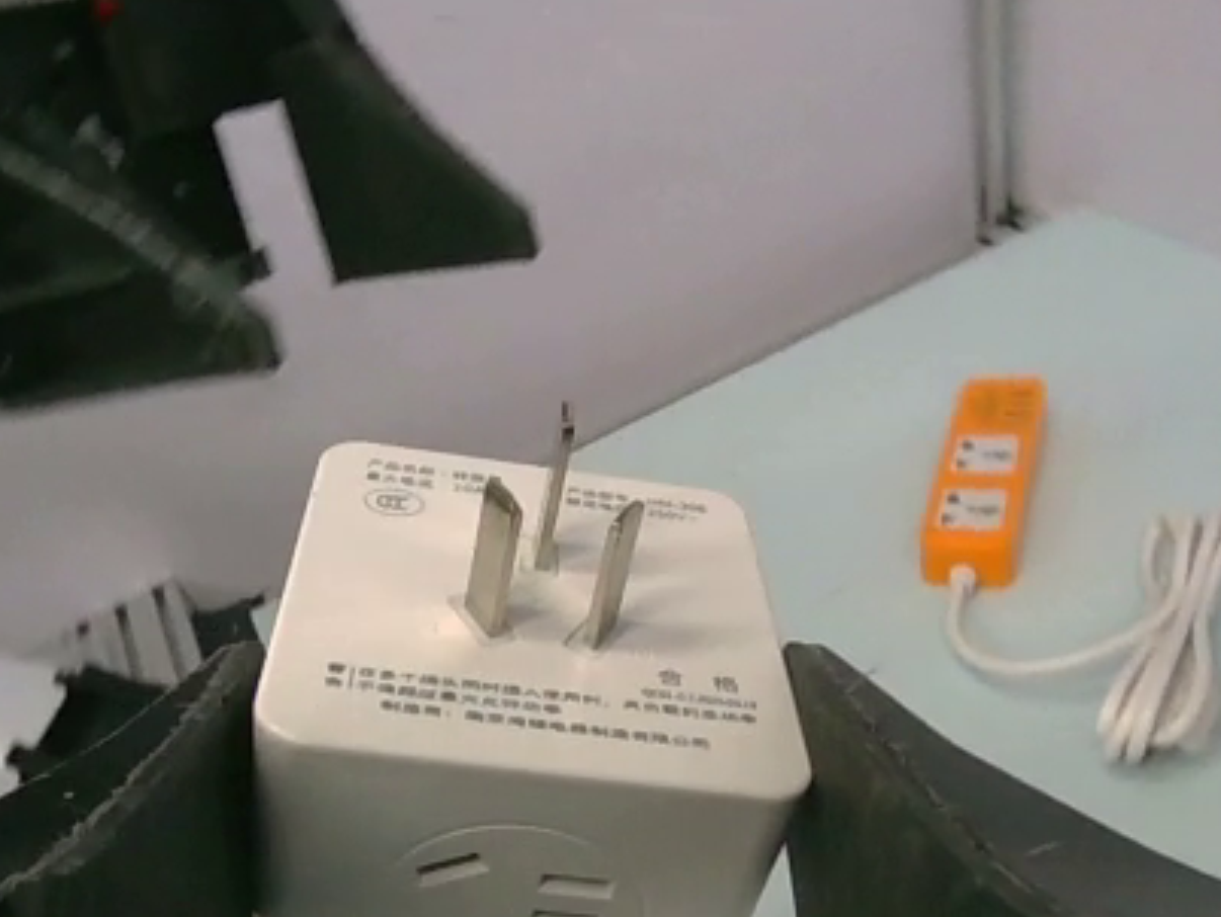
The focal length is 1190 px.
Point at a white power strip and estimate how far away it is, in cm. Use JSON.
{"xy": [536, 769], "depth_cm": 11.5}
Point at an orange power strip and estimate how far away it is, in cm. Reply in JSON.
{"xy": [976, 517], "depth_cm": 67.7}
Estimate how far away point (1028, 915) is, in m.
0.071
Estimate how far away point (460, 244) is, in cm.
33.7
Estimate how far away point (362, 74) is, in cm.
33.3
